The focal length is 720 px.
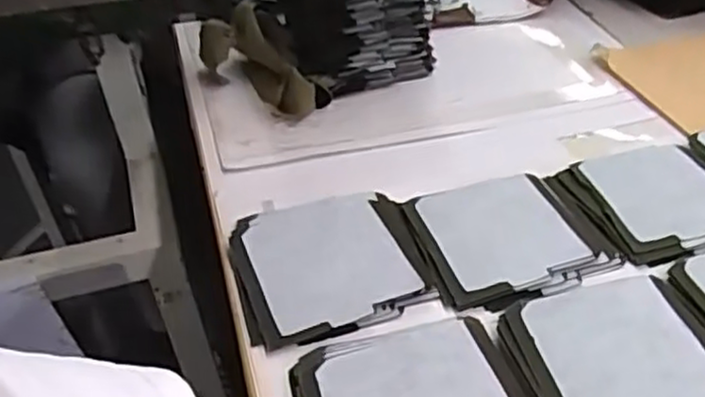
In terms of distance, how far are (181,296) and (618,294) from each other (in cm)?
50.3

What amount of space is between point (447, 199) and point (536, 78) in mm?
242

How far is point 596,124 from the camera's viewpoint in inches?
28.07

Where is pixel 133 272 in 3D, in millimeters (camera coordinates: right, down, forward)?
(-222, 78, 793)

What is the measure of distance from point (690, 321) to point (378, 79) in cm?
44.1

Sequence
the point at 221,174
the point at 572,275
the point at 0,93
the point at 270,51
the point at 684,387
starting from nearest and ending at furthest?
1. the point at 684,387
2. the point at 572,275
3. the point at 221,174
4. the point at 270,51
5. the point at 0,93

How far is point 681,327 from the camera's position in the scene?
46.9 cm

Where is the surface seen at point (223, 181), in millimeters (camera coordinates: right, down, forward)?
(-111, -14, 673)

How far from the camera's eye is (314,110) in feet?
2.472

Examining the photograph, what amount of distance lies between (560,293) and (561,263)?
0.030 metres

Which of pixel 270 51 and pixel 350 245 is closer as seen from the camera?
pixel 350 245

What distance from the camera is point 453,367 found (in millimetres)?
461

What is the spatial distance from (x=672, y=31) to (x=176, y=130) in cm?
124.5

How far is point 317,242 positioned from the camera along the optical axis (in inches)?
22.73

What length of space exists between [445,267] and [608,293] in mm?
125

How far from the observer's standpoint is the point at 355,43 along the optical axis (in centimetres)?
77.7

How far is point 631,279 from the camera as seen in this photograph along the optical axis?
517 mm

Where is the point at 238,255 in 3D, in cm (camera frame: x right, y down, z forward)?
(-8.5, 4.5, 57.8)

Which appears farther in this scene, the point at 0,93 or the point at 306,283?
the point at 0,93

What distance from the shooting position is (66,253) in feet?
2.559

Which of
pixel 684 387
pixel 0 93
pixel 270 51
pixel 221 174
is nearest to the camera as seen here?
pixel 684 387

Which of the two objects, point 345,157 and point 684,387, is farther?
point 345,157

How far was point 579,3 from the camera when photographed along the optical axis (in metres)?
0.946
